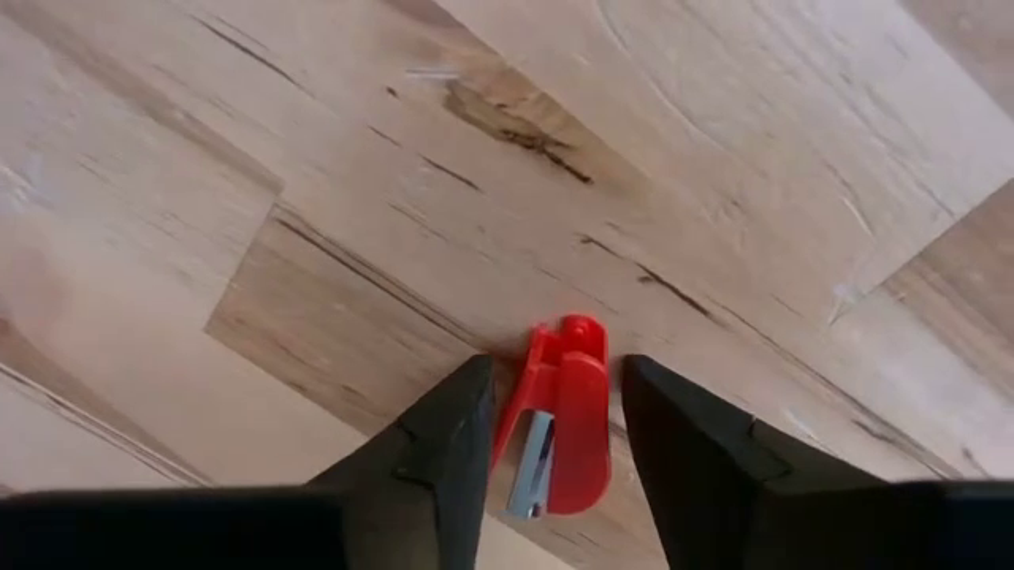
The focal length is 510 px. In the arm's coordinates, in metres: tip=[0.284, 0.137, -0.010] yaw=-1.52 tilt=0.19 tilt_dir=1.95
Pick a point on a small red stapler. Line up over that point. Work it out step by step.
Small red stapler: pixel (563, 420)
Where the gripper would land: (565, 372)
Gap right in the image ~ 0.001 m
Gap up in the image ~ -0.003 m
Image right, in the arm's axes = (cos(yaw), sin(yaw)) = (cos(-1.52), sin(-1.52)) = (0.051, -0.999)
Image up, in the arm's axes = (-sin(yaw), cos(yaw)) = (0.999, 0.051)
Move = gap right * image right + gap up * image up = 0.001 * (0.051, -0.999) + (-0.003) * (0.999, 0.051) = (-0.003, -0.001) m
New position = tip + move = (0.284, 0.137) + (-0.003, -0.001) = (0.281, 0.136) m
Length of the move = sqrt((-0.003)**2 + (-0.001)**2) = 0.003 m
Lined up before moving (within 0.02 m)? 0.003 < 0.02, so yes
